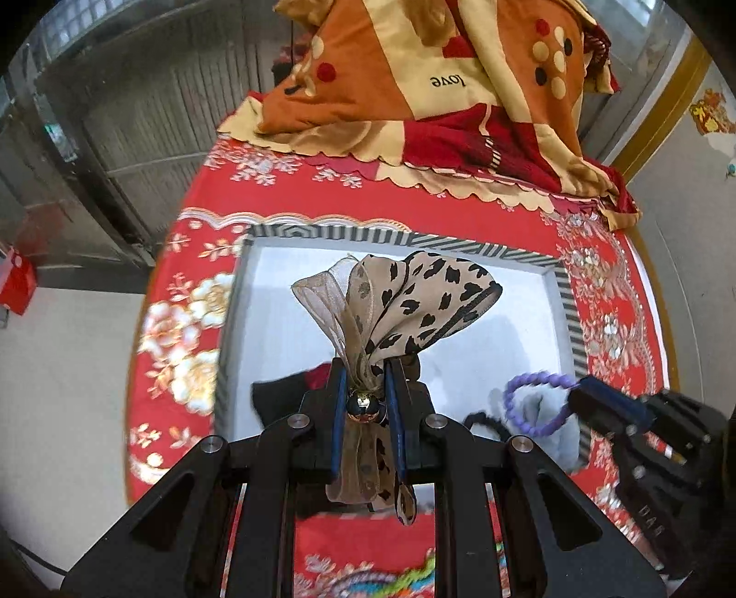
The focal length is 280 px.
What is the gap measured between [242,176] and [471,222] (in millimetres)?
283

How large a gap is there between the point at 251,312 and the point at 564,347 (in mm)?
317

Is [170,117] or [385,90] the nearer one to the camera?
[385,90]

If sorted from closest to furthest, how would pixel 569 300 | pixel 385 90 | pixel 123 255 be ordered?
pixel 569 300 → pixel 385 90 → pixel 123 255

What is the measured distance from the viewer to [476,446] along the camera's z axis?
7.0 centimetres

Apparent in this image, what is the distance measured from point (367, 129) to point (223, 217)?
20.8 cm

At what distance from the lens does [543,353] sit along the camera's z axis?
251 millimetres

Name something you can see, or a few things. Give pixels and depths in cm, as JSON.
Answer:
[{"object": "striped-rim tray", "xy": [529, 255], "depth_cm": 25.8}, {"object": "leopard-print bow scrunchie", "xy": [414, 303], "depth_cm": 11.1}, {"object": "red bed cover", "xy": [460, 211], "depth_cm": 31.5}]

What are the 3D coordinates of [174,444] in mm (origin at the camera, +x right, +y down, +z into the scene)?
(-163, 123, 180)

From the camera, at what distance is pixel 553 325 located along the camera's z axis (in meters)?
0.27

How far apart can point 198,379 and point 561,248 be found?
1.489ft

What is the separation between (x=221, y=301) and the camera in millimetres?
239

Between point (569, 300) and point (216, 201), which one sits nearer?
point (569, 300)

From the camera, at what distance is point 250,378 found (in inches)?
8.41

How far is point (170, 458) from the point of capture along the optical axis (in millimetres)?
174

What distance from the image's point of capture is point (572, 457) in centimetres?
18.7

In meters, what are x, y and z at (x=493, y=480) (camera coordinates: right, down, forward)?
(0.036, 0.051, 0.062)

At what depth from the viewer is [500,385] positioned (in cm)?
23.4
